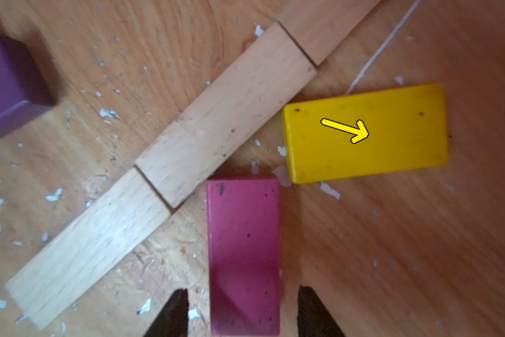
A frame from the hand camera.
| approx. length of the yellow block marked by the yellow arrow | 6.1 cm |
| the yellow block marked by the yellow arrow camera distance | 10.0 cm |
